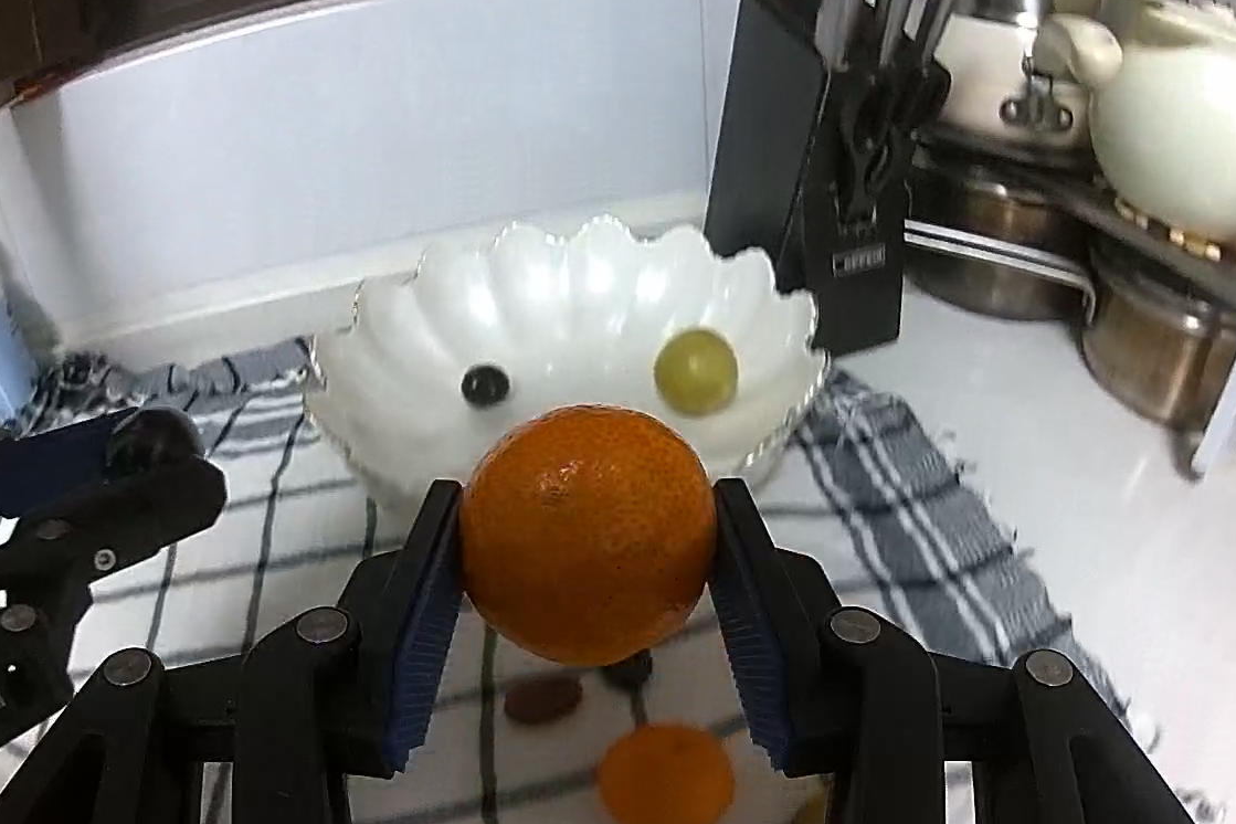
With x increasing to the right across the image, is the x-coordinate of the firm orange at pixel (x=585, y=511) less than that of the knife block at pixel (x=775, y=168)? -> yes
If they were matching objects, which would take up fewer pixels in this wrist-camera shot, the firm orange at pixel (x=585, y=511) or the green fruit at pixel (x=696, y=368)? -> the green fruit
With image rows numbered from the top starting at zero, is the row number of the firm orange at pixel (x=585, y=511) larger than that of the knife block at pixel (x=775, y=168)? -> yes
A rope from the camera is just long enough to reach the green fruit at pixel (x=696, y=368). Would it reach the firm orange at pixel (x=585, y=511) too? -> yes
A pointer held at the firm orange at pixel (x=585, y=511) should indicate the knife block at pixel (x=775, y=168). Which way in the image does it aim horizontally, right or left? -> right
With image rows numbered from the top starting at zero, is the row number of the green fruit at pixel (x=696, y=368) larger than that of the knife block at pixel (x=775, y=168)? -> yes
